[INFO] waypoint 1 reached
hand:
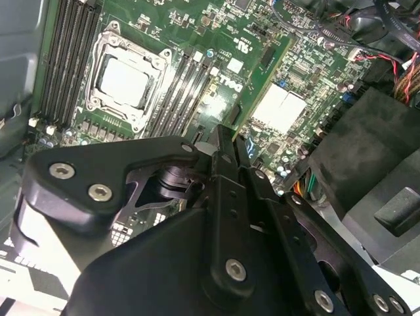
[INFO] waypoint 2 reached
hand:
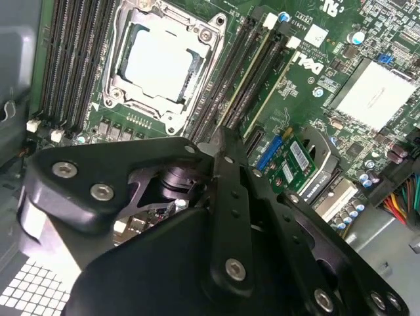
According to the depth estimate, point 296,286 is 0.068 m from the camera.
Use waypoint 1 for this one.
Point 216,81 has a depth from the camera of 0.276 m.
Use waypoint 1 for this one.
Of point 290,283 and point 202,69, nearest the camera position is point 290,283.
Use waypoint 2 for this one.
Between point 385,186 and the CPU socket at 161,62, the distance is 0.219 m.
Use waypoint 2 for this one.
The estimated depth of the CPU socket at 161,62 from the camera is 0.193 m.
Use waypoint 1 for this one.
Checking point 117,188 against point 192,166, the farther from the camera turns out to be point 192,166.
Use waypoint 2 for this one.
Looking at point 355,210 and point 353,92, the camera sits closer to point 353,92.
